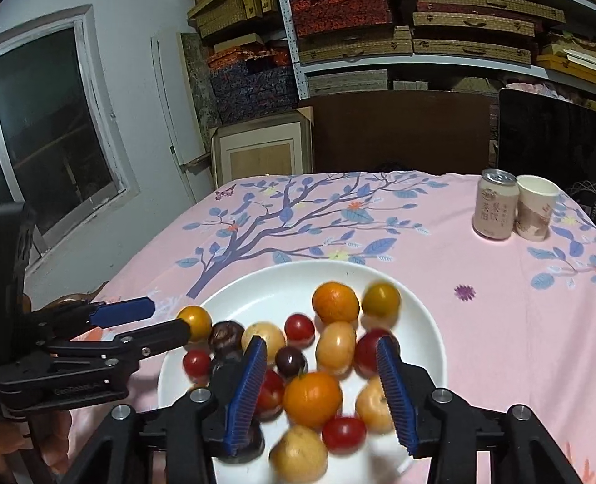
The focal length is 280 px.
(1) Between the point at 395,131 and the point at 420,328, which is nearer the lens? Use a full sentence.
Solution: Checking the point at 420,328 against the point at 395,131, the one with less depth is the point at 420,328.
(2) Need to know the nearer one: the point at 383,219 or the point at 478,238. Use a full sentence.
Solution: Between the point at 478,238 and the point at 383,219, the nearer to the camera turns out to be the point at 478,238.
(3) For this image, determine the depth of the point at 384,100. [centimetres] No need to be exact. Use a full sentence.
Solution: As far as I can tell, the point at 384,100 is 111 centimetres from the camera.
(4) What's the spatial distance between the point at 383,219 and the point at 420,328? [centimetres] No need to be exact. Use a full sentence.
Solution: The vector from the point at 383,219 to the point at 420,328 has a length of 24 centimetres.
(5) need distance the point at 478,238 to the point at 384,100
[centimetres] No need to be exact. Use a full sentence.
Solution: As the crow flies, the point at 478,238 to the point at 384,100 is 100 centimetres.
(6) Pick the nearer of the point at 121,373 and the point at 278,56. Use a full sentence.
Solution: Out of the point at 121,373 and the point at 278,56, closest to the camera is the point at 121,373.
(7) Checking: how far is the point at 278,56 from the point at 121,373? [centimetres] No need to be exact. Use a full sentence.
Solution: The estimated distance from the point at 121,373 to the point at 278,56 is 174 centimetres.
